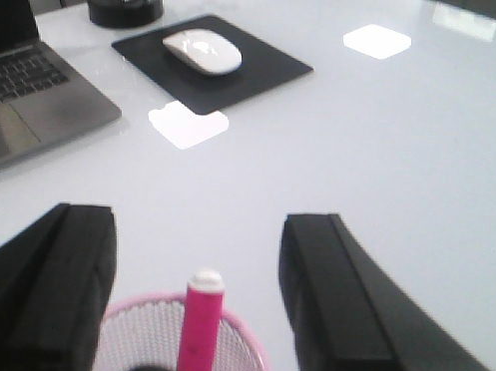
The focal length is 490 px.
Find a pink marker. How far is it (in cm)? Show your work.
Position in the image: (205, 296)
Edges: (183, 327), (217, 332)
Apparent span = sqrt((217 - 183)^2 + (332 - 327)^2) = 34 px
True span ≈ 1.4 cm
Depth = focal length * true span / apparent span = 490 * 1.4 / 34 = 20.2 cm
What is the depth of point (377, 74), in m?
0.555
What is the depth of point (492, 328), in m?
0.311
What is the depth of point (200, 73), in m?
0.557
